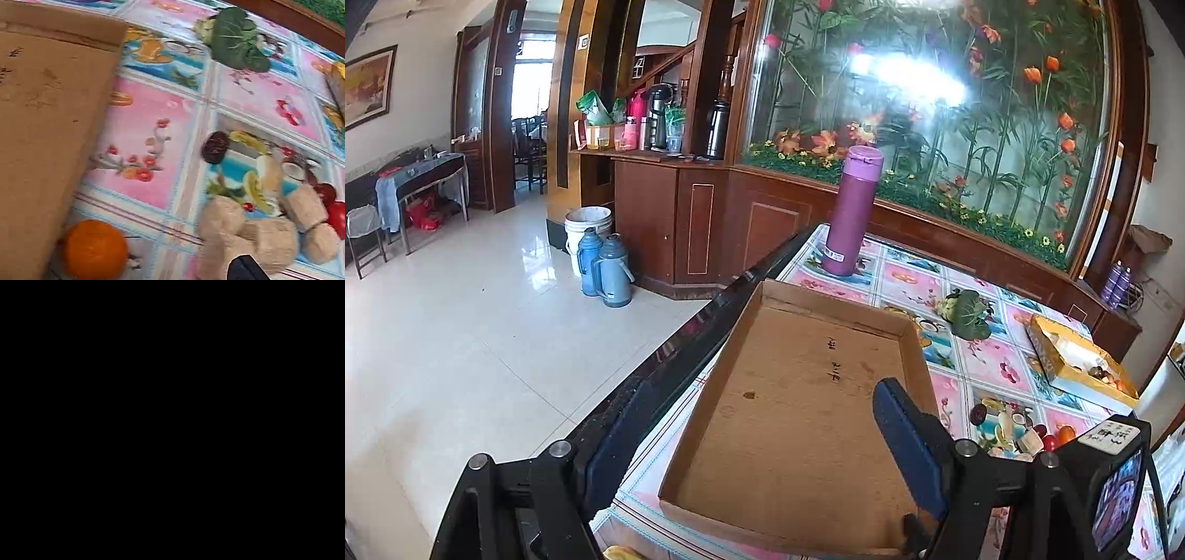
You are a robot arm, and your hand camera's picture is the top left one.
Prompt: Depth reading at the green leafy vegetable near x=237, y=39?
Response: ~37.3 centimetres

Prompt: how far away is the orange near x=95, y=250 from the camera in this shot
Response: ~12.9 centimetres

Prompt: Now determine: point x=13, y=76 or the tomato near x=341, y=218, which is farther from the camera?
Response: Point x=13, y=76

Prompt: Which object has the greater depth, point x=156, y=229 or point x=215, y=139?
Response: Point x=215, y=139

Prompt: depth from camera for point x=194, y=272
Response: ~16.3 centimetres

